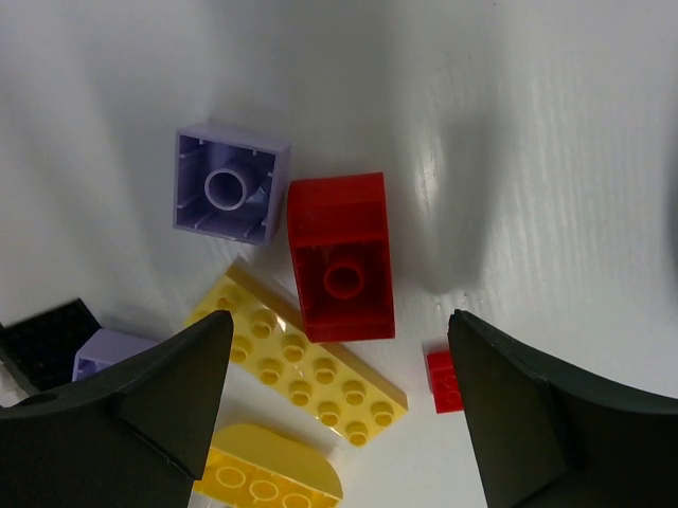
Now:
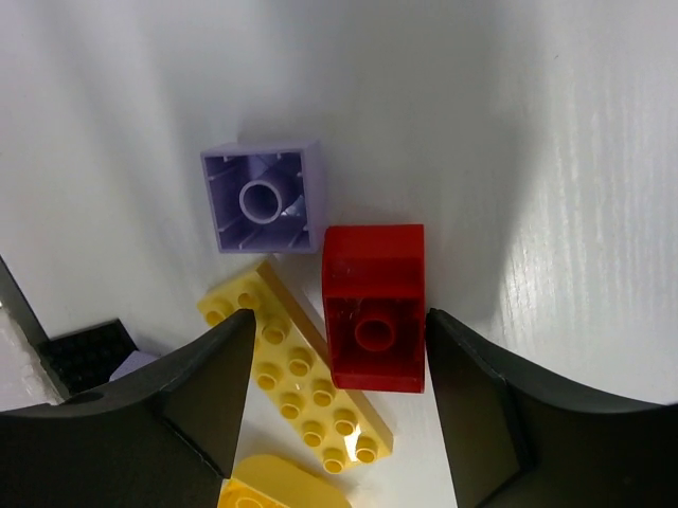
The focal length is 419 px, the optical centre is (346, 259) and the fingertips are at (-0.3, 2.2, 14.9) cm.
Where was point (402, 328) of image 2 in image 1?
[370, 272]
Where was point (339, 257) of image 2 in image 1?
[303, 208]
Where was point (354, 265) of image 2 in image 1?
[318, 214]
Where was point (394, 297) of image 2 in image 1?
[360, 242]
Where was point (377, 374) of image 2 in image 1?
[349, 322]
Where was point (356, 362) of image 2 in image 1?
[328, 312]
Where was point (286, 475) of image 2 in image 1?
[265, 442]
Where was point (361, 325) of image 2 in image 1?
[330, 273]
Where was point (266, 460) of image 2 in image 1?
[242, 429]
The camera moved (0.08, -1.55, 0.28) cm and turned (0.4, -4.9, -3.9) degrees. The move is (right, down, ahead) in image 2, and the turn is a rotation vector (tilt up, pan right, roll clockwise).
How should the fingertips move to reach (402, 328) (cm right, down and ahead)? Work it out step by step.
Match in image 1: (370, 272)
Lens distortion: small
Corrected for the turn = (370, 272) rotated by (-0.4, 4.9, 3.9) degrees = (405, 278)
Parallax in y = 278 - 328 = -50 px
Pixels from centre = 278 - 259 = 19 px
Depth = (focal length × move down - pixels from centre × move ahead) / parallax = (419 × (-1.55) - 19 × 0.28) / (-50) = (-649.45 - 5.32) / (-50) = -654.77 / (-50) = 13.1 cm
Right of the camera = (x - centre x) × depth / focal length = (402 - 346) × 13.1 / 419 = 1.8 cm
Down from the camera = (y - centre y) × depth / focal length = (328 - 259) × 13.1 / 419 = 2.2 cm
Offset = (right, down, depth) - fingertips = (1.8, 2.2, 13.1) - (-0.3, 2.2, 14.9) = (2.1, 0.0, -1.8) cm
If I closed now, would that point be between the fingertips? maybe
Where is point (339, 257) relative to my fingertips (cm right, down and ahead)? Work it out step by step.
Match in image 1: (303, 208)
Lens distortion: small
Corrected for the turn = (303, 208) rotated by (-0.4, 4.9, 3.9) degrees = (342, 210)
Parallax in y = 210 - 257 = -47 px
Pixels from centre = 210 - 259 = -49 px
Depth = (focal length × move down - pixels from centre × move ahead) / parallax = (419 × (-1.55) - (-49) × 0.28) / (-47) = (-649.45 - (-13.72)) / (-47) = -635.73 / (-47) = 13.5 cm
Right of the camera = (x - centre x) × depth / focal length = (339 - 346) × 13.5 / 419 = -0.2 cm
Down from the camera = (y - centre y) × depth / focal length = (257 - 259) × 13.5 / 419 = -0.1 cm
Offset = (right, down, depth) - fingertips = (-0.2, -0.1, 13.5) - (-0.3, 2.2, 14.9) = (0.1, -2.3, -1.4) cm
If I closed now, would that point be between the fingertips? no
